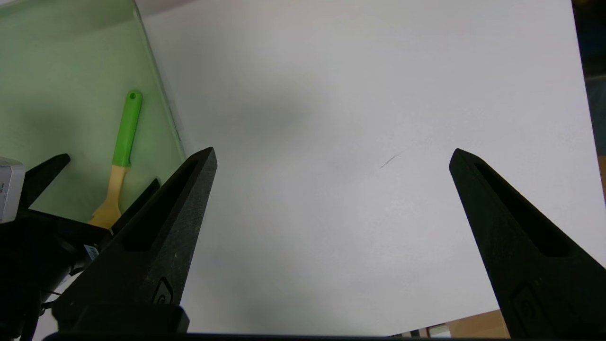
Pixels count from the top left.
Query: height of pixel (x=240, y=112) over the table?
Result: approx. 0 mm
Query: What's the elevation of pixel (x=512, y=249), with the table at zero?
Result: approx. 238 mm
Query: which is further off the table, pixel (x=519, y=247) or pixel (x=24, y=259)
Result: pixel (x=519, y=247)
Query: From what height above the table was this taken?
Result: approx. 316 mm
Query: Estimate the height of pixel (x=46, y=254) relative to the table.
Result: approx. 94 mm
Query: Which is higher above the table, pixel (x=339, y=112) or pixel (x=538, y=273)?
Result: pixel (x=538, y=273)
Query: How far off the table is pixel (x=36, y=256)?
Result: approx. 101 mm
